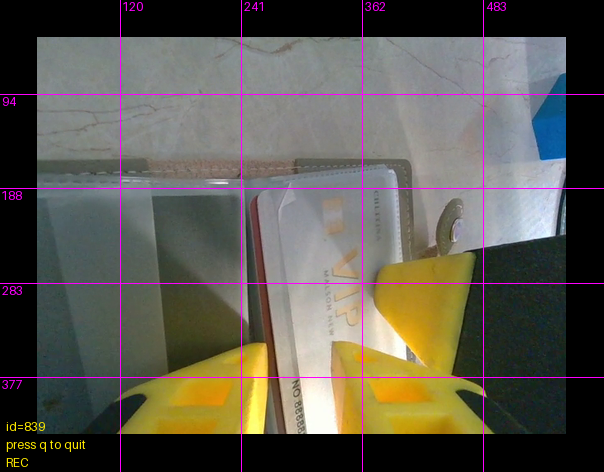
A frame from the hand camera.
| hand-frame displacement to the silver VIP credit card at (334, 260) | right by 0.01 meters; up by 0.02 meters; forward by 0.02 meters |
